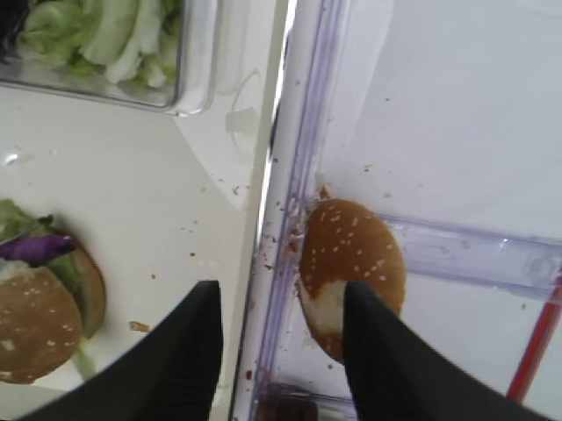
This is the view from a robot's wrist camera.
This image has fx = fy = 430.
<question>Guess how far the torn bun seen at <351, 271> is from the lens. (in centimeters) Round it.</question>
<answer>That's 19 centimeters.</answer>
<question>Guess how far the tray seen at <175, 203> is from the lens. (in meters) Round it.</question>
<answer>Maybe 0.25 meters.</answer>
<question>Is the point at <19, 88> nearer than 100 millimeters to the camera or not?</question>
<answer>no</answer>
